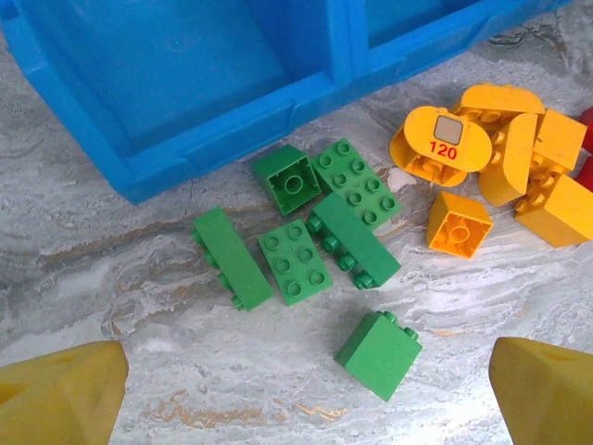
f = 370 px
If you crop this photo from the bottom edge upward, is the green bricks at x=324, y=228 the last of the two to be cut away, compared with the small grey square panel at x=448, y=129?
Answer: No.
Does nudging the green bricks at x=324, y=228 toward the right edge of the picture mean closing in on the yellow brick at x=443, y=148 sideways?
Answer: Yes.
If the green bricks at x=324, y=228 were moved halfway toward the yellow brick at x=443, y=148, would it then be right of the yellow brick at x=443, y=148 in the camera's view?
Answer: No.
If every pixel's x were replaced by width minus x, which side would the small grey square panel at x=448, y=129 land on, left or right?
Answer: Left.
